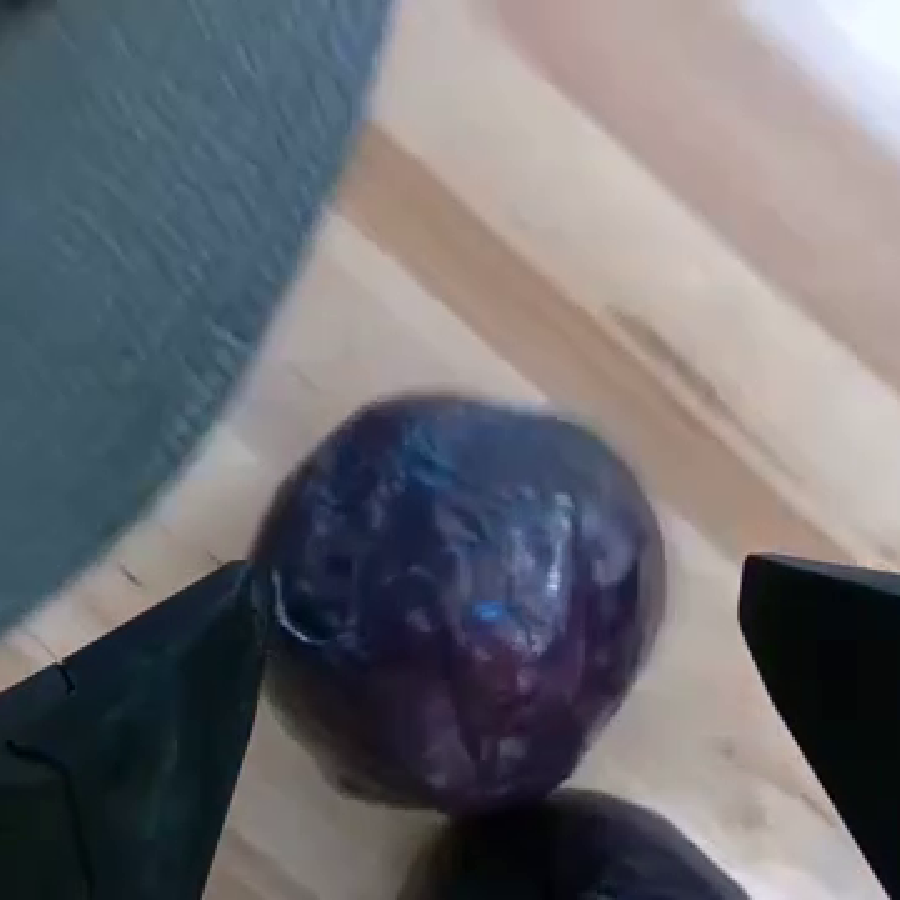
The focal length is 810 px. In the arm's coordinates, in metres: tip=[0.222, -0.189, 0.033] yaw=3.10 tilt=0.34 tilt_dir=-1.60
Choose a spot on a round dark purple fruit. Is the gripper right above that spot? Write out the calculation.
Round dark purple fruit: at (456, 593)
Spot straight below the gripper: (507, 589)
Offset right in the picture ≈ -0.007 m
Offset up in the picture ≈ 0.001 m
Picture right, in the arm's axes = (cos(yaw), sin(yaw)) = (cos(3.10), sin(3.10)) = (-0.999, 0.042)
Picture up, in the arm's axes = (-sin(yaw), cos(yaw)) = (-0.042, -0.999)
Move = offset right × picture right + offset up × picture up = -0.007 × (-0.999, 0.042) + 0.001 × (-0.042, -0.999) = (0.007, -0.001) m
New position = tip + move = (0.222, -0.189) + (0.007, -0.001) = (0.229, -0.190) m
Length of the move = √(0.007² + (-0.001)²) = 0.007 m
Lined up (within 0.02 m)? 0.007 < 0.02, so yes
